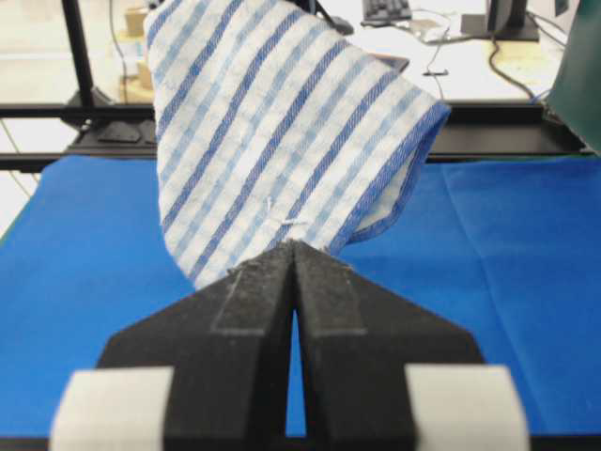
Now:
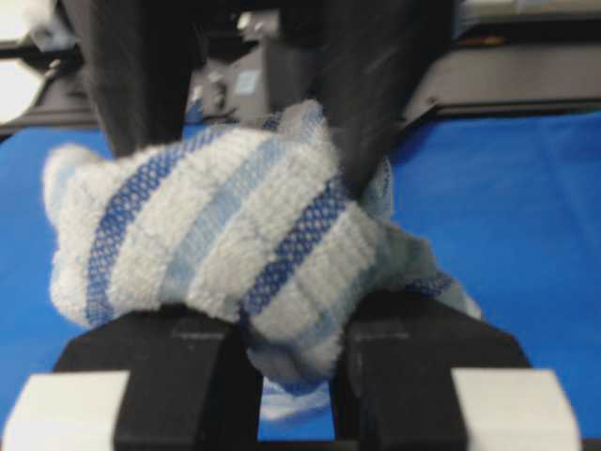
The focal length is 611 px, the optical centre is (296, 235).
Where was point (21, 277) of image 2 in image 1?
[68, 238]
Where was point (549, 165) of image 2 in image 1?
[447, 189]
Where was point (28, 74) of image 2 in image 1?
[67, 127]
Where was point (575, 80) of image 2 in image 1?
[472, 144]
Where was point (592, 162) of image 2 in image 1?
[476, 188]
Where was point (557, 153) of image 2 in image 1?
[453, 183]
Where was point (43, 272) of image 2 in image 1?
[85, 236]
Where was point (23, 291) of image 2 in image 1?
[70, 245]
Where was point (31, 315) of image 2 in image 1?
[76, 258]
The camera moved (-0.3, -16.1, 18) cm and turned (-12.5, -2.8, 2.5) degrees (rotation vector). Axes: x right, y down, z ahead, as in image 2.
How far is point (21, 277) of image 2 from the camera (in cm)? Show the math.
Same point in image 1: (68, 238)
Lens distortion: small
Without the rotation = (68, 238) rotated by (12.5, 2.8, -2.5) degrees = (95, 113)
Shift in y = 113 - 277 = -164 px
Pixels from centre = 113 - 235 = -122 px
Depth = (focal length * move down - pixels from centre * move ahead) / shift = (611 * (-16.1) - (-122) * 18) / (-164) = (-9837.1 - (-2196)) / (-164) = -7641.1 / (-164) = 46.6 cm
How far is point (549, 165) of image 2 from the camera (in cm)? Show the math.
Same point in image 1: (447, 189)
Lens distortion: small
Without the rotation = (447, 189) rotated by (12.5, 2.8, -2.5) degrees = (481, 41)
Shift in y = 41 - 165 = -124 px
Pixels from centre = 41 - 235 = -194 px
Depth = (focal length * move down - pixels from centre * move ahead) / shift = (611 * (-16.1) - (-194) * 18) / (-124) = (-9837.1 - (-3492)) / (-124) = -6345.1 / (-124) = 51.2 cm
